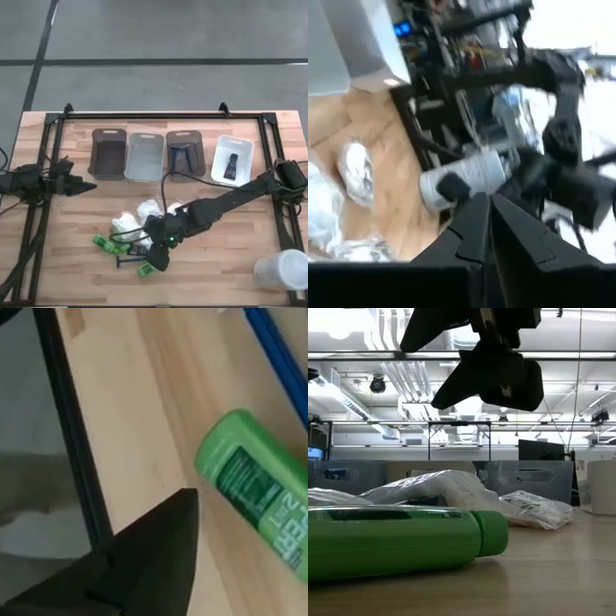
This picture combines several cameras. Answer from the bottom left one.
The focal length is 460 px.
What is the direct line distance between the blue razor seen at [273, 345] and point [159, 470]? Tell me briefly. Straight line: 3.9 inches.
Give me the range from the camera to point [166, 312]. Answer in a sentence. I'd say 10.2 inches.
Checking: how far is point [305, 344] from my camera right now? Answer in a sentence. Its depth is about 8.0 inches.
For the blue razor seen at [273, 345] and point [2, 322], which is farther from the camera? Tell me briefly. point [2, 322]
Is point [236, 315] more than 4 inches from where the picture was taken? yes
